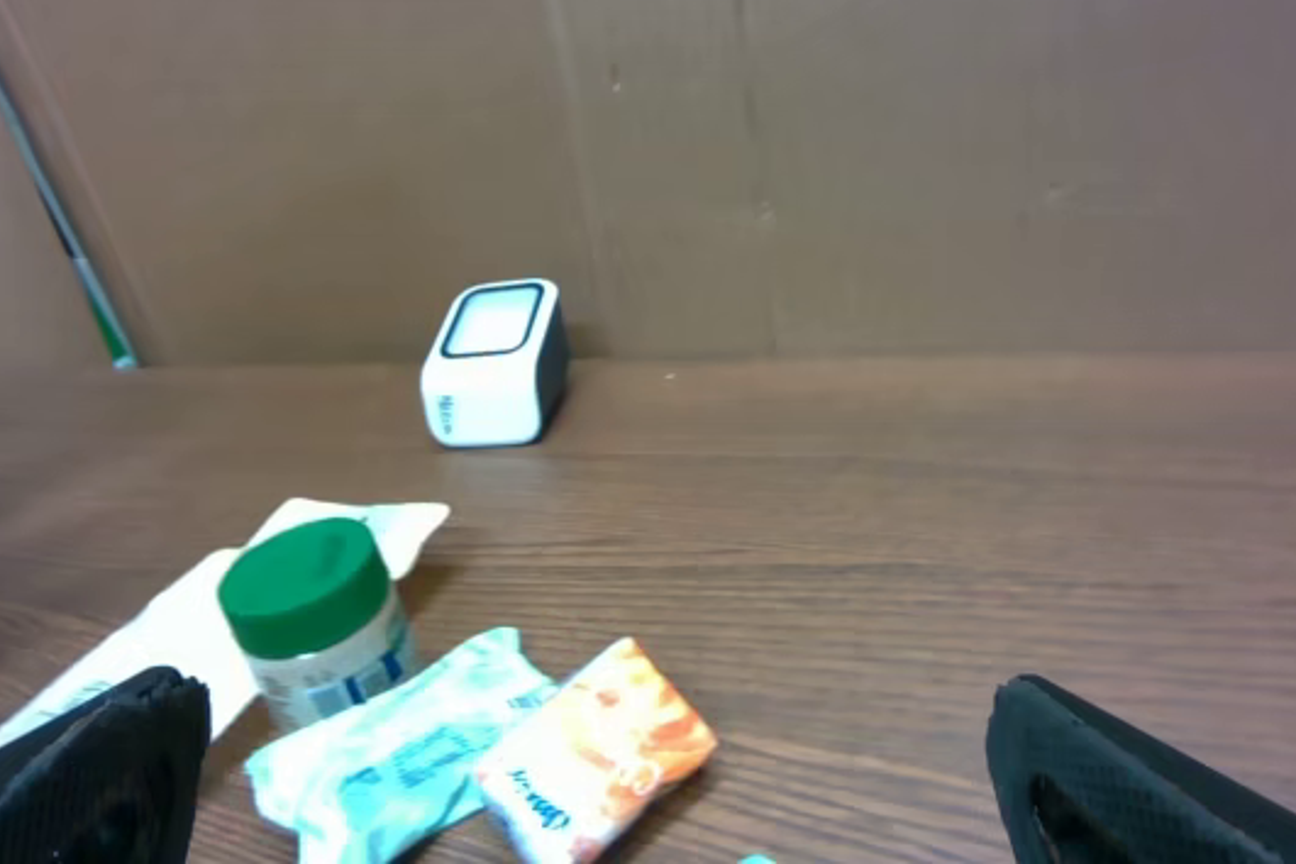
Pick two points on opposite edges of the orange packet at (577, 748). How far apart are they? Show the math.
True size ~ 4.9 cm
Opposite edges: (540, 706), (636, 816)
Size in the image = sqrt((636 - 540)**2 + (816 - 706)**2) = 146 px
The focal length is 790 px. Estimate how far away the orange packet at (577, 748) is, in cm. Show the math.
Depth = focal length * true size / size in the image = 790 * 4.9 / 146 = 26.5 cm
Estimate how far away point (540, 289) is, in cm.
62.0
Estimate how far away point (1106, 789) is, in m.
0.075
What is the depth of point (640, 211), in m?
0.631
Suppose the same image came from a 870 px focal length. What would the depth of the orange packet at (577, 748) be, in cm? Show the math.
Depth = focal length * true size / size in the image = 870 * 4.9 / 146 = 29.2 cm
